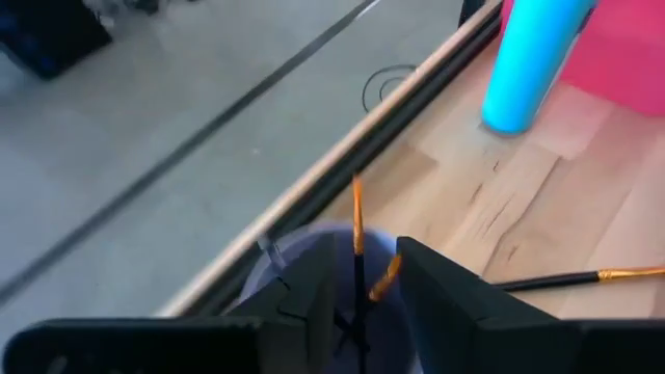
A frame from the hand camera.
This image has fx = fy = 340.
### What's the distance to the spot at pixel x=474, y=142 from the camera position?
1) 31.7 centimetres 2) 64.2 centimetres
1

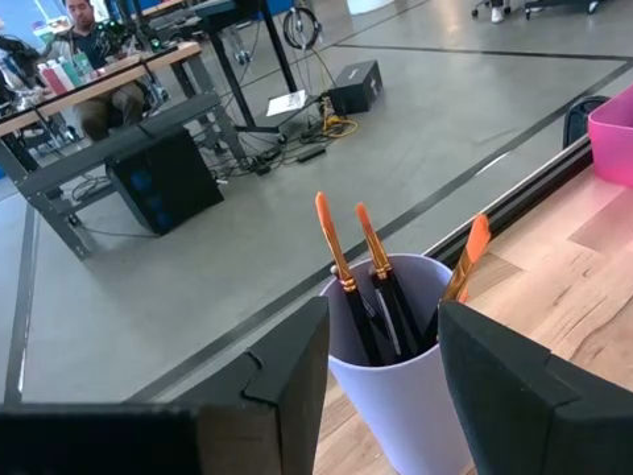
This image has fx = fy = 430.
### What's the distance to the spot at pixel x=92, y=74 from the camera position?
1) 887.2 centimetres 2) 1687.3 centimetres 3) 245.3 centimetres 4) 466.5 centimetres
3

